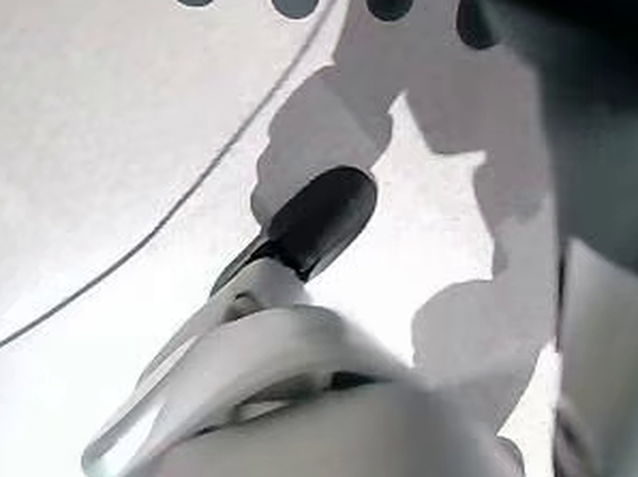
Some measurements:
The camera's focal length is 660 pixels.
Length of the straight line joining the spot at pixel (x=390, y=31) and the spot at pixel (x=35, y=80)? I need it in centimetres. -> 34.1cm
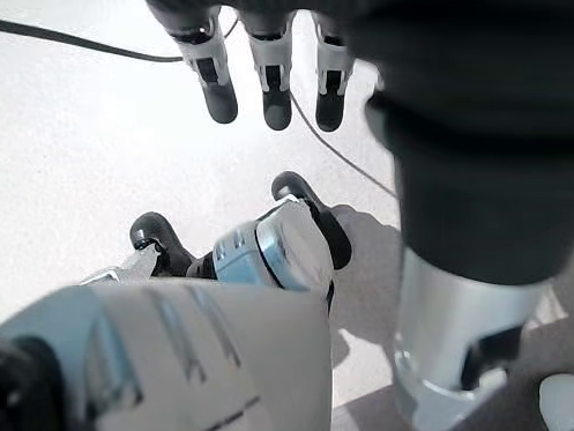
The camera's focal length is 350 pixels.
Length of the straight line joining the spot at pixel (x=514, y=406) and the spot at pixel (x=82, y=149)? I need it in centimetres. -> 90.7cm
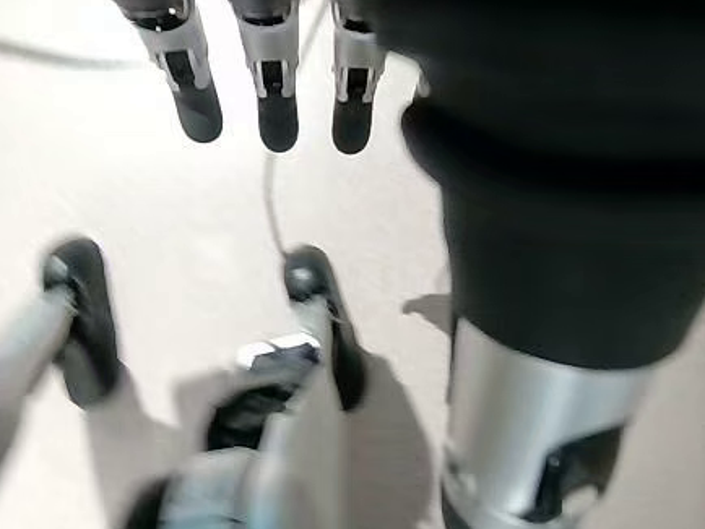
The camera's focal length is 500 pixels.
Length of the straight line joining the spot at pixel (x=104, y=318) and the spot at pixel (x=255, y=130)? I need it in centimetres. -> 27.3cm
